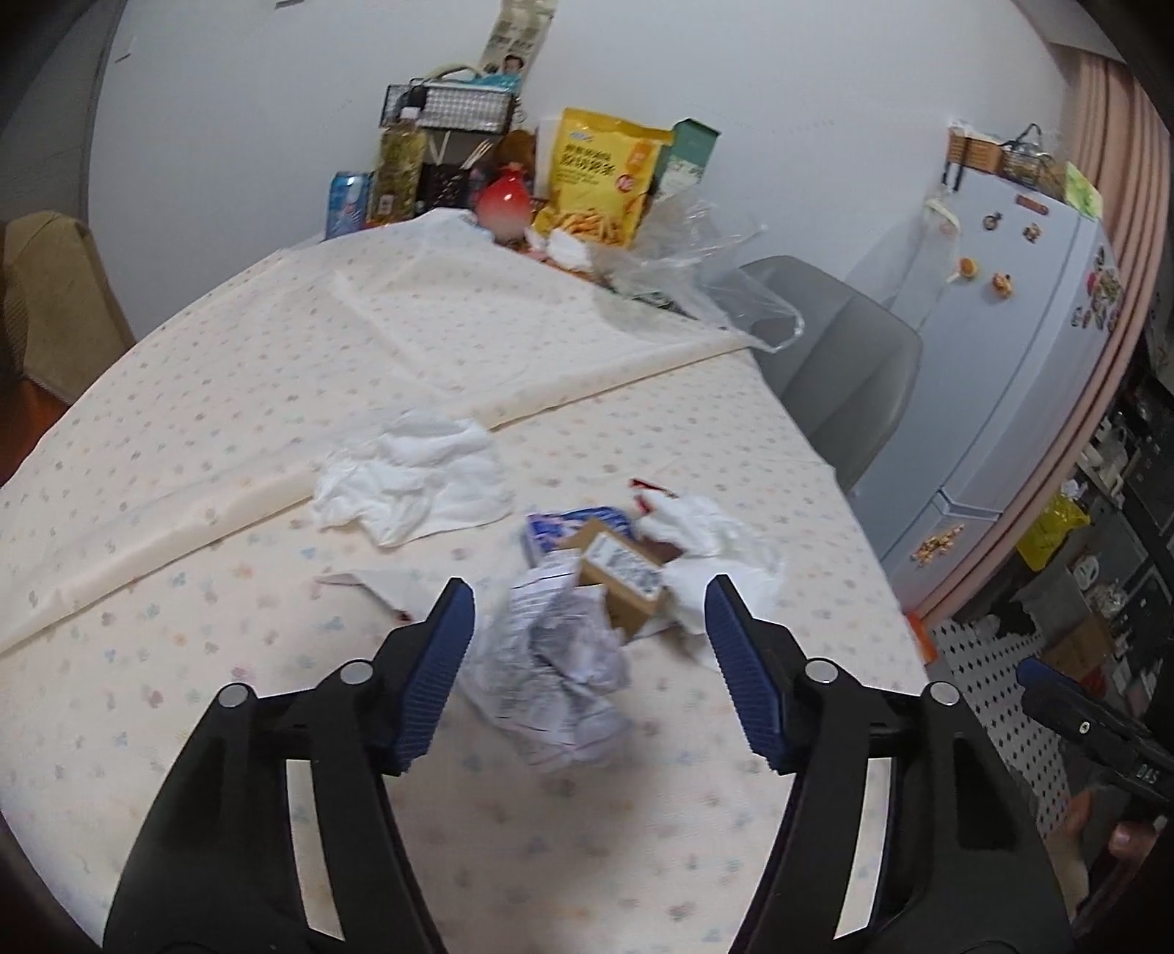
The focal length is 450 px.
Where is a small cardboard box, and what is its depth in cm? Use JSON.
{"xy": [613, 561], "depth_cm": 17.9}
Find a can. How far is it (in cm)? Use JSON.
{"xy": [348, 187], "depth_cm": 48.5}
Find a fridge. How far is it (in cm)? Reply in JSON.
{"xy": [931, 481], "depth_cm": 90.9}
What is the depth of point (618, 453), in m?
0.319
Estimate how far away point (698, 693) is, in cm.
19.0
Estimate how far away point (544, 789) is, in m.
0.140
